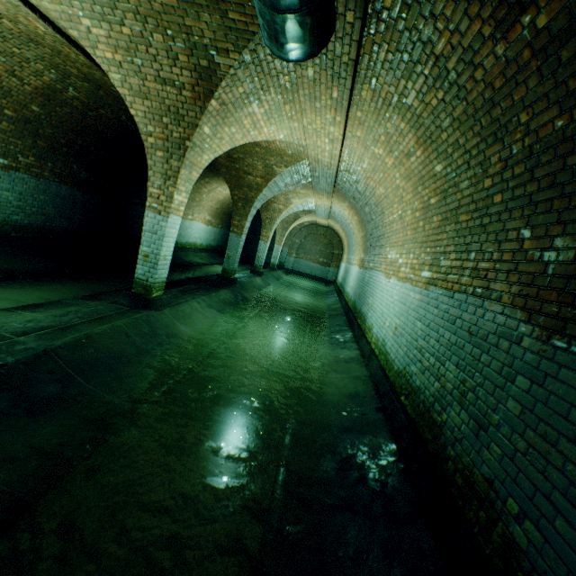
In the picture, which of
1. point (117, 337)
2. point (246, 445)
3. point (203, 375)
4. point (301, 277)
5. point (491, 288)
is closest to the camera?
point (491, 288)

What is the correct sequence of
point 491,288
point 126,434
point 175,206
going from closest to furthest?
point 491,288 < point 126,434 < point 175,206

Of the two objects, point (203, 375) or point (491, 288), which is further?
point (203, 375)

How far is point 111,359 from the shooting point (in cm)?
390

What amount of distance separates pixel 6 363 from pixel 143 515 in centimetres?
209

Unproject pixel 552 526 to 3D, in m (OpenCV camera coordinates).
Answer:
(1.45, 1.32, 1.58)

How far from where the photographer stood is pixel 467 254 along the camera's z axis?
3252mm

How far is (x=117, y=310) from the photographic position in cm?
509

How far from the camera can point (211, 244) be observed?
20.9 m

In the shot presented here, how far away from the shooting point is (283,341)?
7.40m

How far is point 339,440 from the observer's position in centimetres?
362

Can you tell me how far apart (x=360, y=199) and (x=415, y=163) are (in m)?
4.86

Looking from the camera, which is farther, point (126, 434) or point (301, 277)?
point (301, 277)

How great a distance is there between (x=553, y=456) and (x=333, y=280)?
23214 mm

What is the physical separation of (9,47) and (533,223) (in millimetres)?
8918

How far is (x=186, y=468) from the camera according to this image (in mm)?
2842

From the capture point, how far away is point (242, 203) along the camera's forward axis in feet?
32.9

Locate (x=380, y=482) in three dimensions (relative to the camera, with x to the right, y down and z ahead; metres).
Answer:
(0.92, 1.95, 2.88)

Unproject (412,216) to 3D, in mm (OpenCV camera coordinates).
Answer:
(2316, -1330, 5352)

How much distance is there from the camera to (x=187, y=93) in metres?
4.45

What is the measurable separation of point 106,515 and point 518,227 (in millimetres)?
4072

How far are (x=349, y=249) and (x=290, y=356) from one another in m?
12.3

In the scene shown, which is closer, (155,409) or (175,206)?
(155,409)
